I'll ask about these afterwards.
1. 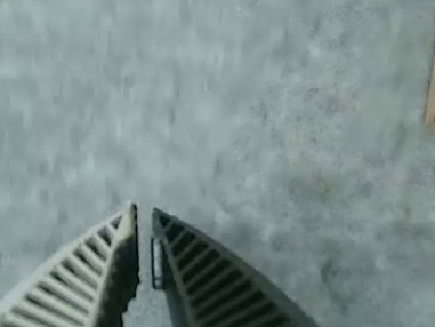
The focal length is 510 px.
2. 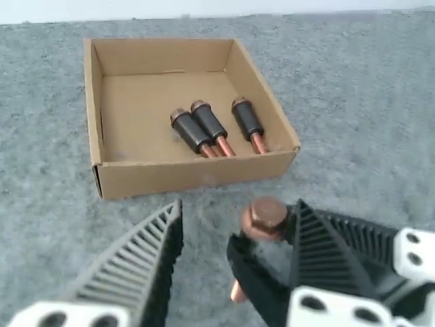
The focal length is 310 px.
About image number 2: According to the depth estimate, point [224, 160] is 21.5 cm from the camera.
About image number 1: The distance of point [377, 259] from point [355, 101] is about 6.5 cm.
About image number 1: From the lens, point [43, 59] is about 19.9 cm away.
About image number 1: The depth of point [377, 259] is 17.9 cm.
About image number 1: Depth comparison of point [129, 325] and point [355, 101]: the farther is point [355, 101].
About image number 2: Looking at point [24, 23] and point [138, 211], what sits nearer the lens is point [138, 211].
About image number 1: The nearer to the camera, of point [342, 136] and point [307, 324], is point [307, 324].
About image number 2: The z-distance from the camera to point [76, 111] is 26.9 cm.
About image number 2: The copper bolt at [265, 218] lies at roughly 12.9 cm from the camera.
